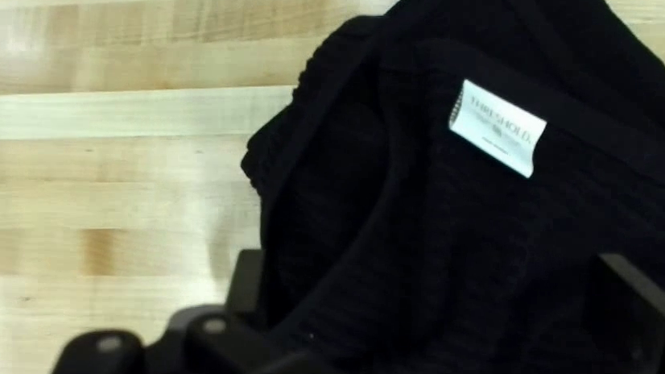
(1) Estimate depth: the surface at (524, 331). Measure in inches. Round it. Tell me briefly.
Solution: Roughly 10 inches from the viewpoint.
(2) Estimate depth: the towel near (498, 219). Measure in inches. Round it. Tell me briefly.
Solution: Roughly 10 inches from the viewpoint.
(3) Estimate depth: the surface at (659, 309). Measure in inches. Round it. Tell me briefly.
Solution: Roughly 5 inches from the viewpoint.
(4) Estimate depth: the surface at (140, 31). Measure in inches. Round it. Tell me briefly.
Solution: Roughly 13 inches from the viewpoint.
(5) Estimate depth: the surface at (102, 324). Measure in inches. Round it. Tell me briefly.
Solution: Roughly 13 inches from the viewpoint.
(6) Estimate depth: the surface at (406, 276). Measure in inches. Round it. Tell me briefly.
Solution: Roughly 10 inches from the viewpoint.
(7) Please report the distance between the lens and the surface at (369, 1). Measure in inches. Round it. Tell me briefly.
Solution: Roughly 13 inches from the viewpoint.
